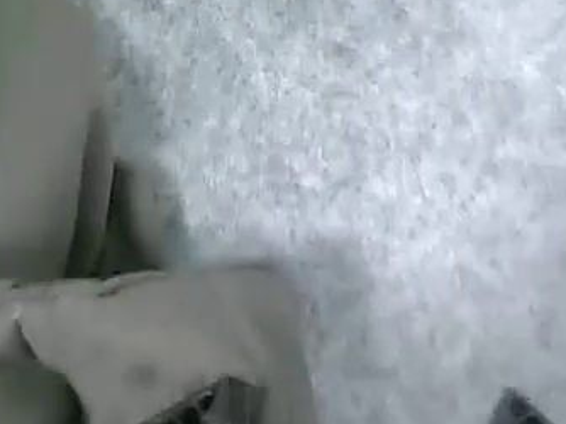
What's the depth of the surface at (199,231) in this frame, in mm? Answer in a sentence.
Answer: The camera is separated from the surface at (199,231) by 172 millimetres.
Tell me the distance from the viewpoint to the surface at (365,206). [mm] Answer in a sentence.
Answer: From the lens, the surface at (365,206) is about 179 millimetres away.
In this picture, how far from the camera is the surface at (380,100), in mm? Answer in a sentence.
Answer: The estimated depth of the surface at (380,100) from the camera is 178 millimetres.
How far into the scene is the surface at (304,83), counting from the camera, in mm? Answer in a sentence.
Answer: The surface at (304,83) sits 174 millimetres from the camera.
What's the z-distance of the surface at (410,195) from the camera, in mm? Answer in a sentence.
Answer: The surface at (410,195) is at a depth of 180 millimetres.
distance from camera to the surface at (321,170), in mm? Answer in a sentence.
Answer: The camera sees the surface at (321,170) at a depth of 176 millimetres.
